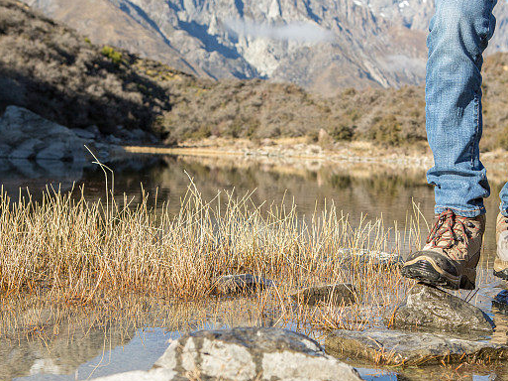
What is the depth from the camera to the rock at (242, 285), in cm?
334.2
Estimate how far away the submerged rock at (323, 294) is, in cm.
319.7
